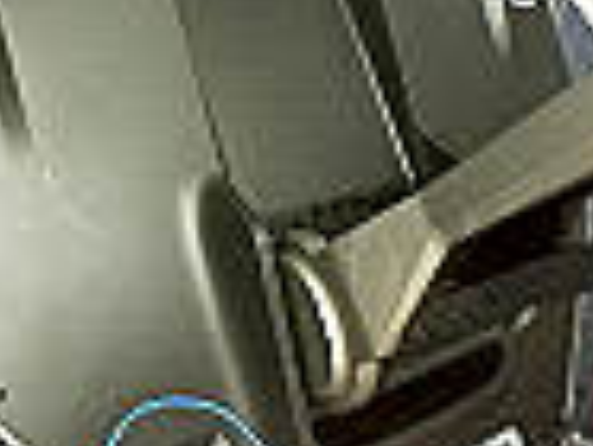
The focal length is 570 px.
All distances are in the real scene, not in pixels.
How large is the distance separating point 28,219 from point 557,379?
0.47 metres

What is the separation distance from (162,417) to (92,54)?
254 millimetres

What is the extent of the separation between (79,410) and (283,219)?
0.21 metres

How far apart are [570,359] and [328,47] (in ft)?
1.22

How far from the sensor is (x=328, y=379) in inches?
14.36

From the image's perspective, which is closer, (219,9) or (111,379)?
(111,379)

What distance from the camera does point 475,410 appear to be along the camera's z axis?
48.0 centimetres

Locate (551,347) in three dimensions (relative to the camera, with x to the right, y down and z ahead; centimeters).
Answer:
(23.7, 11.6, 52.9)

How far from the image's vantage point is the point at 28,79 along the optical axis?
0.38 m

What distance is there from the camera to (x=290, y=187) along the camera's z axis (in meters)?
0.48

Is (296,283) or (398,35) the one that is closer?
(296,283)

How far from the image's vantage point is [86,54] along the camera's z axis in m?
0.40

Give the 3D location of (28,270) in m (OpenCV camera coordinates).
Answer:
(-0.168, 0.030, 0.357)

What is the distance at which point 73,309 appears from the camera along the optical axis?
0.36 m

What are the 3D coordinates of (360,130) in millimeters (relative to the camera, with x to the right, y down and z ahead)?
(57, -83, 518)

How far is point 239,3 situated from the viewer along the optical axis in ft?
1.64

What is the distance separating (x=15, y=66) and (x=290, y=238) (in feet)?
0.69

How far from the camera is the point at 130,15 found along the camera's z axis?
0.42m

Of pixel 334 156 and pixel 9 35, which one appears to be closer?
pixel 9 35

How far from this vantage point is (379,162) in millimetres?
518

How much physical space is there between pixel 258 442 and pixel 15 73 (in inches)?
11.73
